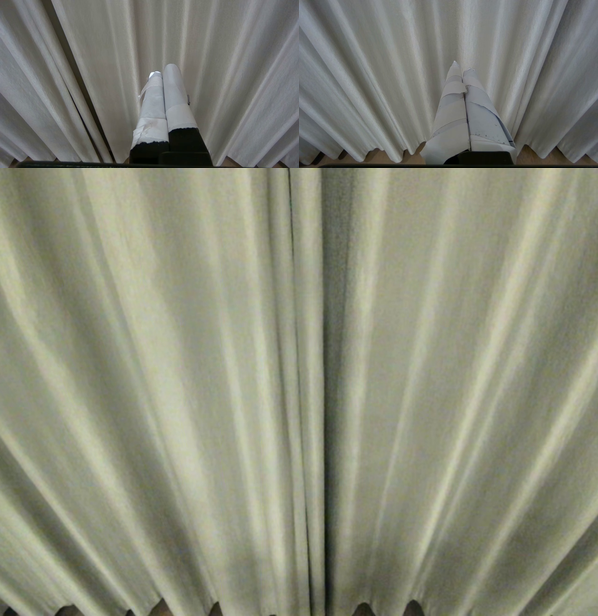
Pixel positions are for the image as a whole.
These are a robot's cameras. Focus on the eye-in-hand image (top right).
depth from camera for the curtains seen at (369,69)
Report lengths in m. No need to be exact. 0.59
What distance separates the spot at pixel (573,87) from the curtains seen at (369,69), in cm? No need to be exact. 84
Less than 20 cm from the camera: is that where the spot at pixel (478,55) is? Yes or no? no
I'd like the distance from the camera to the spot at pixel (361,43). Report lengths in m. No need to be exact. 0.53
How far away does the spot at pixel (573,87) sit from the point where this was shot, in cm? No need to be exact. 63
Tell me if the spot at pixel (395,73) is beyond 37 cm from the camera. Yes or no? yes
